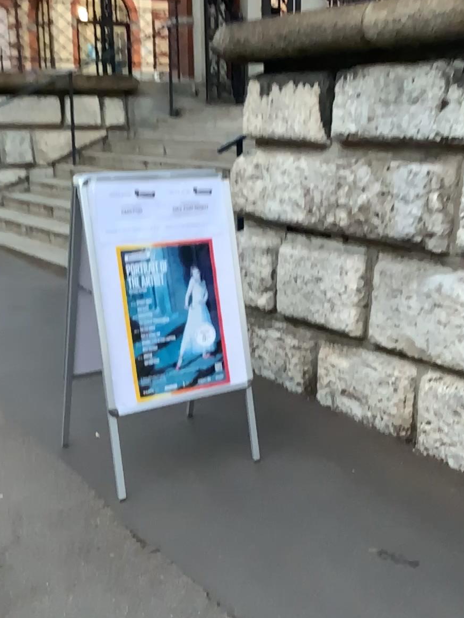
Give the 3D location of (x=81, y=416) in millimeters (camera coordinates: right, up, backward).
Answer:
(-688, -494, -3936)

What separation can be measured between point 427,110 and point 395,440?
55.7 inches

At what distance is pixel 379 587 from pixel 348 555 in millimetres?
199

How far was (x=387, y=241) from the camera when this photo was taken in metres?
3.66

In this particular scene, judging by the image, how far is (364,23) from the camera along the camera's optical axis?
11.5 feet

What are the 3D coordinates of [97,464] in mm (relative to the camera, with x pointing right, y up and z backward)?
(-541, -627, -3458)

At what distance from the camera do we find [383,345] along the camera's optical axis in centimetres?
371

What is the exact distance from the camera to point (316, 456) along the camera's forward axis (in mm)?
3511

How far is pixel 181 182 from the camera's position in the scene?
331 centimetres

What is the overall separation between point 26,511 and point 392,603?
1.34m

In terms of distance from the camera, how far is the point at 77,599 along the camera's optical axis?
2.54 metres

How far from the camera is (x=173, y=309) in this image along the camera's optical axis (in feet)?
10.7

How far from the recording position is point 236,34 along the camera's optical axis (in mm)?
4143

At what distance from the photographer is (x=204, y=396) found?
360 centimetres

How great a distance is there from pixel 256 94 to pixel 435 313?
1.71 m

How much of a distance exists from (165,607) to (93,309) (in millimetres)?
1149

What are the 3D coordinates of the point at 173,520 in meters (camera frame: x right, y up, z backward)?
(-0.20, -0.74, -2.99)
